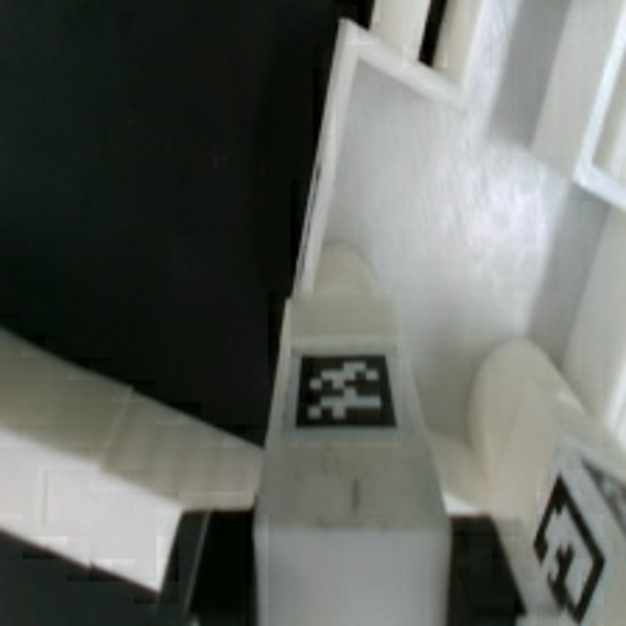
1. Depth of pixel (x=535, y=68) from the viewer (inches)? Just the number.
5.6
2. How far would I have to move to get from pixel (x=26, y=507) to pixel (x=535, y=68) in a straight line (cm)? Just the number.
17.8
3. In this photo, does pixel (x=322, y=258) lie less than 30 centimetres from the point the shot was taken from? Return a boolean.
true
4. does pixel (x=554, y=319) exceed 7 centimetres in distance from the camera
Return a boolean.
true
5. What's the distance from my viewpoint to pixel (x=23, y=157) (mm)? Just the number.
146
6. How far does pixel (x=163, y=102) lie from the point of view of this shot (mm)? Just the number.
143
